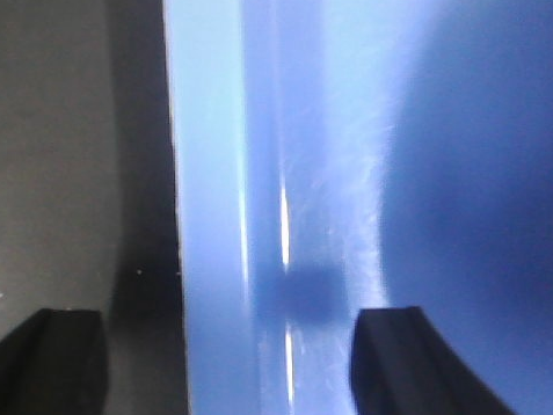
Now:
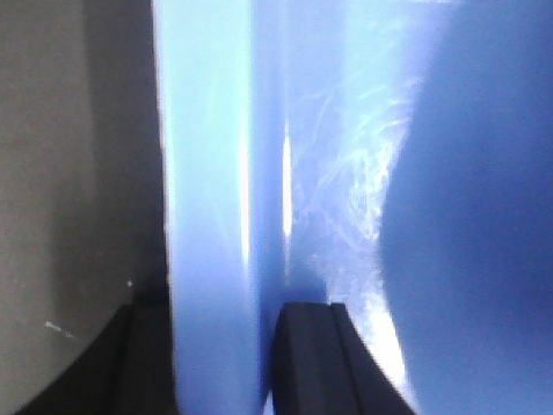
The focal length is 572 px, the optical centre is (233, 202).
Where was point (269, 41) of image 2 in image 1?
[262, 57]
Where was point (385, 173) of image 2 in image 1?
[366, 170]
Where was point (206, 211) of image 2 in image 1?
[211, 179]
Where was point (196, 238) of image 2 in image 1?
[203, 201]
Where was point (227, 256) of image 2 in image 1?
[228, 216]
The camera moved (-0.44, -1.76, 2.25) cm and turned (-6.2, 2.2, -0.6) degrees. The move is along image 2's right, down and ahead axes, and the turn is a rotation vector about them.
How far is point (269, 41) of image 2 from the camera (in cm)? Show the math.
Same point in image 1: (262, 57)
Lens distortion: small
Corrected for the turn = (262, 57) rotated by (6.2, -2.2, 0.6) degrees = (243, -11)
Disparity in y = -11 - 41 = -52 px
Pixels from centre = -11 - 202 = -213 px
Depth = (focal length · move down - pixels from centre · move ahead) / disparity = (572 · (-1.76) - (-213) · 2.25) / (-52) = (-1006.72 - (-479.25)) / (-52) = -527.47 / (-52) = 10.1 cm
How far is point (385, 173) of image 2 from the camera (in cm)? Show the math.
Same point in image 1: (366, 170)
Lens distortion: small
Corrected for the turn = (366, 170) rotated by (6.2, -2.2, 0.6) degrees = (345, 109)
Disparity in y = 109 - 173 = -64 px
Pixels from centre = 109 - 202 = -93 px
Depth = (focal length · move down - pixels from centre · move ahead) / disparity = (572 · (-1.76) - (-93) · 2.25) / (-64) = (-1006.72 - (-209.25)) / (-64) = -797.47 / (-64) = 12.5 cm
